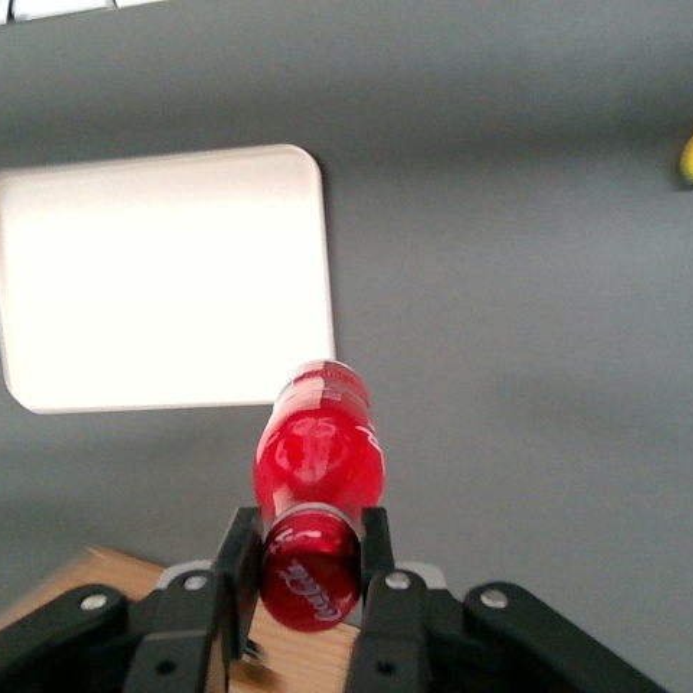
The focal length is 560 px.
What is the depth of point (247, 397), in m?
0.602
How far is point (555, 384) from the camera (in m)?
0.563
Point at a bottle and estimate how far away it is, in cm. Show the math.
Location: (318, 472)
Opposite edges: (256, 495), (380, 495)
Size in pixels = 380 - 256 = 124 px
Actual size ~ 4.1 cm
Distance from the camera = focal length * actual size / size in pixels = 560 * 4.1 / 124 = 18.5 cm
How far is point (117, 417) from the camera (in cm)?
62.3
